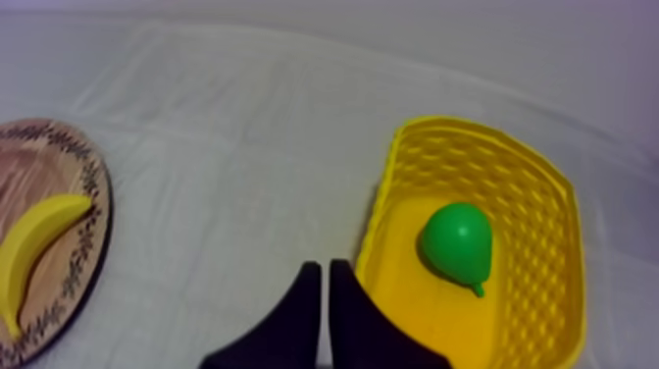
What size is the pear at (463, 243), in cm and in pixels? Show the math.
Physical size ≈ 6.6 cm
Endpoints: (445, 275), (481, 212)
Size in pixels = sqrt((481 - 445)^2 + (275 - 212)^2) = 73 px
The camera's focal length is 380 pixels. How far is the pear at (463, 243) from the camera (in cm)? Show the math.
Distance from the camera = focal length * physical size / size in pixels = 380 * 6.6 / 73 = 34.4 cm
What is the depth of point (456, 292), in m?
0.341
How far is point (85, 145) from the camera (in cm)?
33.2
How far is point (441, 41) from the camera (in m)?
0.524
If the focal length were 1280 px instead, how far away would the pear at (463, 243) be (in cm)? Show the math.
Distance from the camera = focal length * physical size / size in pixels = 1280 * 6.6 / 73 = 115.7 cm
